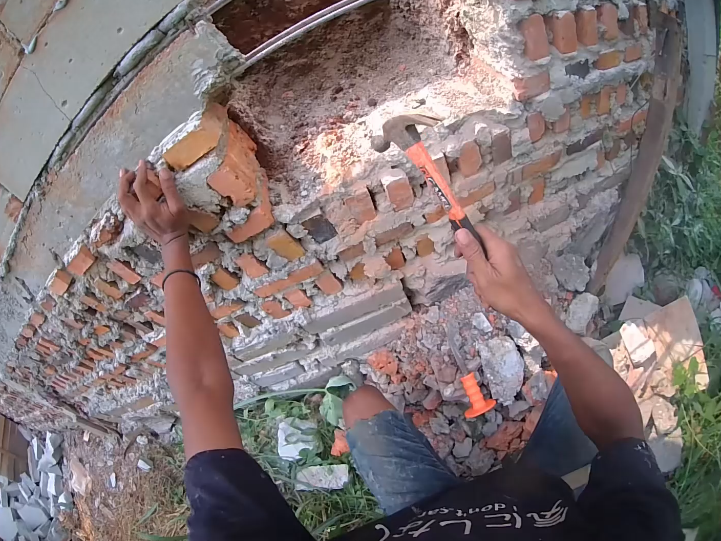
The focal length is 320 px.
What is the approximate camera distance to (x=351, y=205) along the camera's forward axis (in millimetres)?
528

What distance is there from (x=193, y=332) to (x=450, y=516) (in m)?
0.363

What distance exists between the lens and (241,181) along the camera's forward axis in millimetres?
419

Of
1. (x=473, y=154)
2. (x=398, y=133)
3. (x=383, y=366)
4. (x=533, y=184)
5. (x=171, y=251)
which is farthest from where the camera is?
(x=383, y=366)

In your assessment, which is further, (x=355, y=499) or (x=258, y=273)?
(x=355, y=499)

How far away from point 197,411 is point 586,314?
31.59 inches

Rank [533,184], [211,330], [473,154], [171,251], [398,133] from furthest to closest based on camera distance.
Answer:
[533,184], [473,154], [171,251], [211,330], [398,133]

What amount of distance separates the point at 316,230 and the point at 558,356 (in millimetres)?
434

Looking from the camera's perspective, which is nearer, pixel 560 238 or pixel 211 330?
pixel 211 330

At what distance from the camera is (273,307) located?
2.264 feet

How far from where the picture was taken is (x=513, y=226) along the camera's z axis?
672 millimetres

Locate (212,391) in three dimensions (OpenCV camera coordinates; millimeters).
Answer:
(-161, 135, 302)

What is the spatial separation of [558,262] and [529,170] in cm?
31.5

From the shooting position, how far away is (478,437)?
0.699 m

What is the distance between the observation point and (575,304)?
0.652m

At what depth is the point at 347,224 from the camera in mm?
554

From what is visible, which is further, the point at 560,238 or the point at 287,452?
the point at 287,452

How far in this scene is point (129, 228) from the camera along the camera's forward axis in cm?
41.6

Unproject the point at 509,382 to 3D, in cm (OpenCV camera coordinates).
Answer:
(33.9, 24.9, 61.9)

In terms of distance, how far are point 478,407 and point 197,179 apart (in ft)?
2.327

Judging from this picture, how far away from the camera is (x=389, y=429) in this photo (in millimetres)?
557

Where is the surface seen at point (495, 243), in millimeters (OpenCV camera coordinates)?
(152, -29, 328)

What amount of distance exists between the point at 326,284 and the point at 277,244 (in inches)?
6.47
